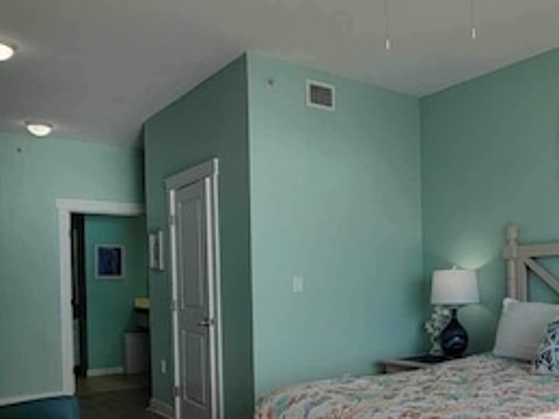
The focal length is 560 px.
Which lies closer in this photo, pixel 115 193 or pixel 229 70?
pixel 229 70

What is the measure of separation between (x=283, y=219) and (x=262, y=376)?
3.64 feet

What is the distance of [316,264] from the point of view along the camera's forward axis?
166 inches

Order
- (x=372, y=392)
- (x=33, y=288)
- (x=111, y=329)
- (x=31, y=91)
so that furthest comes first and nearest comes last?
(x=111, y=329), (x=33, y=288), (x=31, y=91), (x=372, y=392)

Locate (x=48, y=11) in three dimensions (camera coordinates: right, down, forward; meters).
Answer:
(-1.19, -1.06, 3.80)

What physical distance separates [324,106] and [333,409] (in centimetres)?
265

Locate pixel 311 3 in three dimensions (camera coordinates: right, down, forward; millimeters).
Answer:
(230, -1125, 3368)

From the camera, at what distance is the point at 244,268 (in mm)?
4095

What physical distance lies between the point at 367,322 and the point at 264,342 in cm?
90

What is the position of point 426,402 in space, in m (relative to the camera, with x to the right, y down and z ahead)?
(0.60, 0.81, 2.19)

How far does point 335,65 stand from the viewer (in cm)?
433

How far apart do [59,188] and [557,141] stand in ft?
17.1

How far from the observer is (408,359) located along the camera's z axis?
420 centimetres

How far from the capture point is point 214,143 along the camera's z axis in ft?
15.2

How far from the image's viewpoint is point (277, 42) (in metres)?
3.97

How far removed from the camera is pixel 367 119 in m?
4.61

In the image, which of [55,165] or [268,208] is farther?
[55,165]

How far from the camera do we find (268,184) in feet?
13.5

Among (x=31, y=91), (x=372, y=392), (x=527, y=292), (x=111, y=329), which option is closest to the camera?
(x=372, y=392)

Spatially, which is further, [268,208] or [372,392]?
[268,208]

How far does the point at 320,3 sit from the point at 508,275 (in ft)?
7.12

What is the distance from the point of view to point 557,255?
3.45 meters

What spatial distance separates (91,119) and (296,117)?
2.54m
